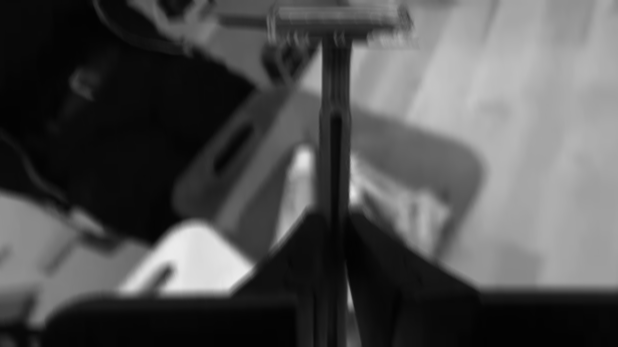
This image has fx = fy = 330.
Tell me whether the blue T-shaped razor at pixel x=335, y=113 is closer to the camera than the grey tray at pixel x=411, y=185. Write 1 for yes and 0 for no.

1

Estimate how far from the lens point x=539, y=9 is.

35.1 cm.

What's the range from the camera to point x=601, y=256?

22.4 cm.

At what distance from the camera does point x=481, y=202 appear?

26.9 cm.

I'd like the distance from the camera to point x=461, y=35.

36.6 cm.

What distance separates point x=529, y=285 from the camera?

22.9 cm.

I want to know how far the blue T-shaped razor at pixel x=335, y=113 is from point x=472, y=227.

21.8 cm.

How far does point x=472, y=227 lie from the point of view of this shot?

26.0 cm.

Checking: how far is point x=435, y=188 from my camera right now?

24.6 cm.

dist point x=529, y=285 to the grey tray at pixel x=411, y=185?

10.8 cm.

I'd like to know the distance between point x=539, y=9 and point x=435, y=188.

26.6 cm.

